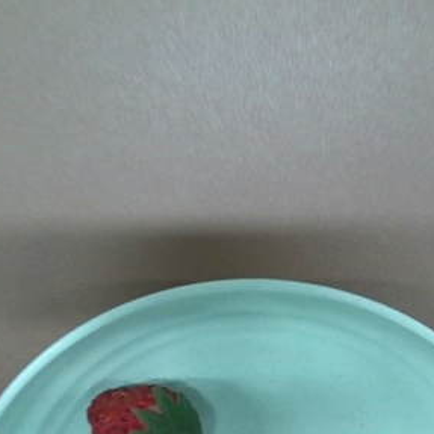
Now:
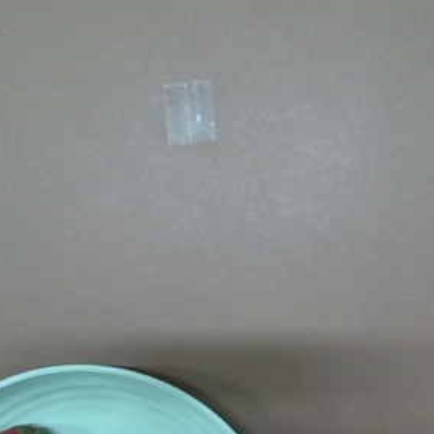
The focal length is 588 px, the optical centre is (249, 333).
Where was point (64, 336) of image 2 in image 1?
[197, 232]
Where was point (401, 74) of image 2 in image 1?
out of view
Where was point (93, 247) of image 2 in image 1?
[245, 79]
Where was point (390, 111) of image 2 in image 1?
out of view
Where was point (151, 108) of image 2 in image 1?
out of view
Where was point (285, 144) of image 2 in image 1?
out of view
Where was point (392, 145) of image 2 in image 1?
out of view
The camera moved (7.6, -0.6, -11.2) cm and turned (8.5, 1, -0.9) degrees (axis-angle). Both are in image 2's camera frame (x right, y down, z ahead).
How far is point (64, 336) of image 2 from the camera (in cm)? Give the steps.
Same point in image 1: (197, 232)
Lens distortion: small
Corrected for the turn = (197, 232) rotated by (-8.5, -1, 0.9) degrees = (188, 319)
Disparity in x = 188 - 64 = 124 px
Pixels from centre = 188 - 249 = -61 px
Depth = (focal length · move right - pixels from centre · move ahead) / disparity = (588 · 7.6 - (-61) · (-11.2)) / 124 = (4468.8 - 683.2) / 124 = 3785.6 / 124 = 30.5 cm
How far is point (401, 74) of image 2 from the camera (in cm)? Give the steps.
Same point in image 1: out of view, so can't triangulate
Depth ≈ 28.8 cm
